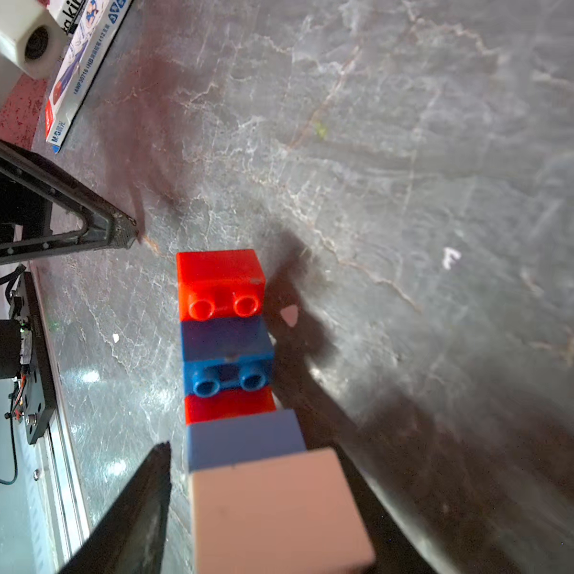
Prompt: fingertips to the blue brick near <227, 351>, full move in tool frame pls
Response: 0.005 m to the left, 0.021 m up, 0.022 m forward

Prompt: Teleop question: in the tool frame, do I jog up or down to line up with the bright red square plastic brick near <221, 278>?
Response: up

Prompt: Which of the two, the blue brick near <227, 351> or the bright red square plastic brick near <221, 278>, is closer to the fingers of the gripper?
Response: blue brick

